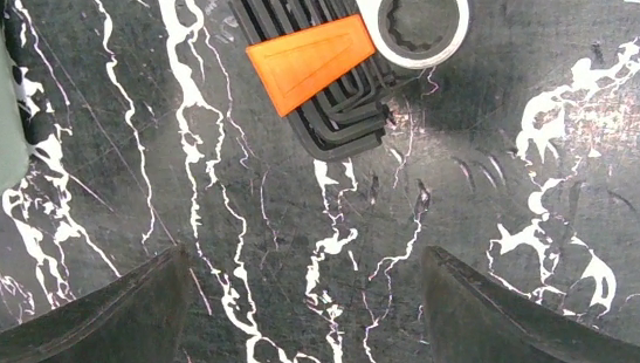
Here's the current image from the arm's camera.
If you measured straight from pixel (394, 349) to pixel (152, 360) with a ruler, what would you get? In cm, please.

I get 17 centimeters.

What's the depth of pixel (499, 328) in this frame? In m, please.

Pixel (499, 328) sits about 0.09 meters away.

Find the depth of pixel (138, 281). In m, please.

Close to 0.11 meters.

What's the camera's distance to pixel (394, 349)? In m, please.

The camera is 0.26 meters from pixel (394, 349).

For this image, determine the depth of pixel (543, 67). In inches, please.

Looks like 7 inches.

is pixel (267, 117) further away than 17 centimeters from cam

Yep.

